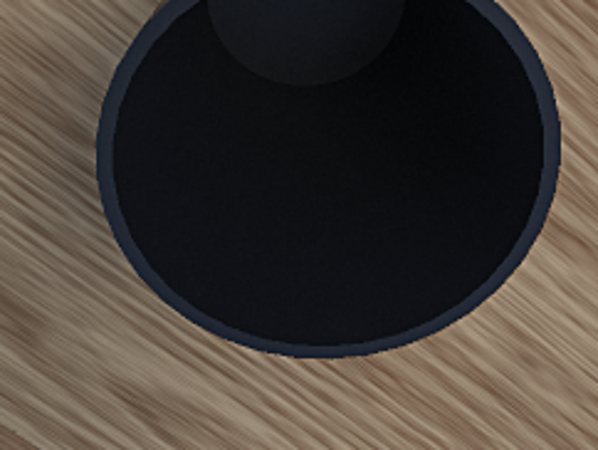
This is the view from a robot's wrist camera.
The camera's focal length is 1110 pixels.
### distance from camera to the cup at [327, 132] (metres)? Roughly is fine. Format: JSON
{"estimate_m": 0.28}

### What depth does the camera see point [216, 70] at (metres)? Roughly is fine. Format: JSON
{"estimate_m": 0.28}

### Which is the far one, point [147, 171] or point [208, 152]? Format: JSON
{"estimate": "point [208, 152]"}

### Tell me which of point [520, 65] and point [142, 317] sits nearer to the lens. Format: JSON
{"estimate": "point [520, 65]"}

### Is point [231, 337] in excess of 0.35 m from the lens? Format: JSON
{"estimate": false}

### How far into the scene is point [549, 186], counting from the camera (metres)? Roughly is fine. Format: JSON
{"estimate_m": 0.20}

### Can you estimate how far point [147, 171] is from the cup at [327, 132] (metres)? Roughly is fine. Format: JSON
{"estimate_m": 0.07}

